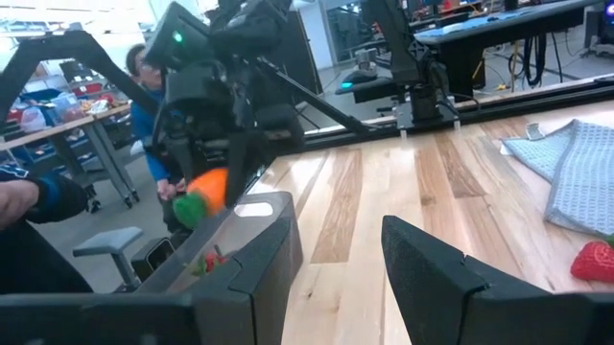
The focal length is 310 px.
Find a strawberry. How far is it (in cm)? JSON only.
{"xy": [593, 263], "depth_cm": 24.3}
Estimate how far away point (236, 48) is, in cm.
37.6
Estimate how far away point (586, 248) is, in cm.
25.2
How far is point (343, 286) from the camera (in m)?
0.320
